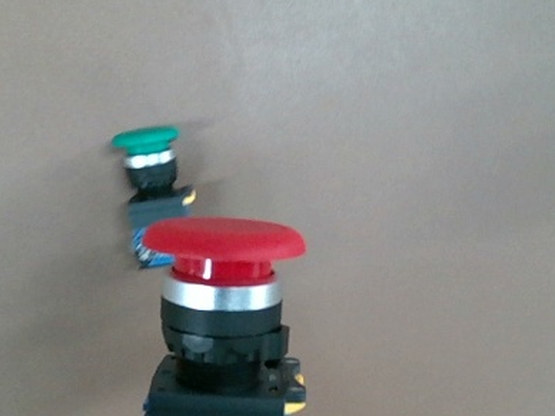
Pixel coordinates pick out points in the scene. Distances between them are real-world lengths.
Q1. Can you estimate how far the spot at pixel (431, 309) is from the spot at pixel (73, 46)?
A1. 10.9 inches

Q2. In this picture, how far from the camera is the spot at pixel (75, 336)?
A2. 13.7 inches

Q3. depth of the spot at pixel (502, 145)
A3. 14.1 inches

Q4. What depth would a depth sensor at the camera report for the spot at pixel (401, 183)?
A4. 14.0 inches

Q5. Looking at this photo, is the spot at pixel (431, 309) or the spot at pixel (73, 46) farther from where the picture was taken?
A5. the spot at pixel (431, 309)

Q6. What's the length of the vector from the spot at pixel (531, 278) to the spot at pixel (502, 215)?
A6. 2.0 inches

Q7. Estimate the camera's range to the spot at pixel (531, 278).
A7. 14.8 inches

